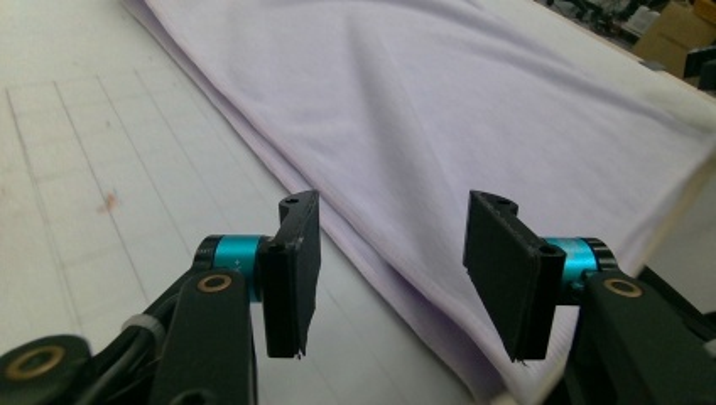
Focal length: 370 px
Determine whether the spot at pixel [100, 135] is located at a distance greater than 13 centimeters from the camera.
Yes.
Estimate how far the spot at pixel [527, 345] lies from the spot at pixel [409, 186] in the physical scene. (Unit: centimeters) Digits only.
13.3
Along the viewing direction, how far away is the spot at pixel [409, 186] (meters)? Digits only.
0.202
